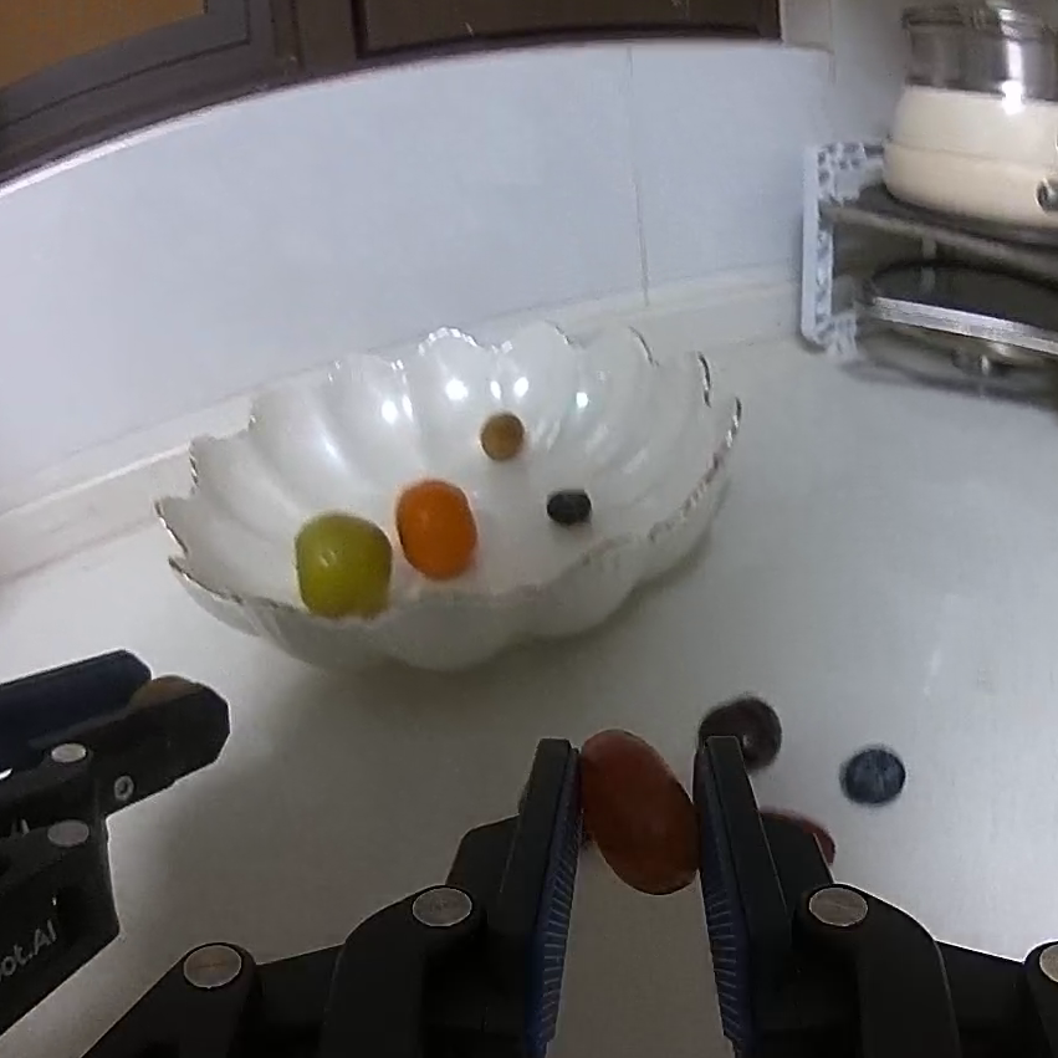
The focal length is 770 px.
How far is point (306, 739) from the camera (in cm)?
28.9
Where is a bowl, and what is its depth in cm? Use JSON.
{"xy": [621, 425], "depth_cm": 42.3}
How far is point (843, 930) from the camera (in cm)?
7.0
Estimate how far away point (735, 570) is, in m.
0.37
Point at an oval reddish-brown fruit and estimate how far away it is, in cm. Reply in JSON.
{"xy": [634, 801], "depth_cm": 11.2}
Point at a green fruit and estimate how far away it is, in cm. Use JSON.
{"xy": [337, 548], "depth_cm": 31.4}
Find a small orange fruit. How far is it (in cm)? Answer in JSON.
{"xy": [434, 515], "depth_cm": 33.9}
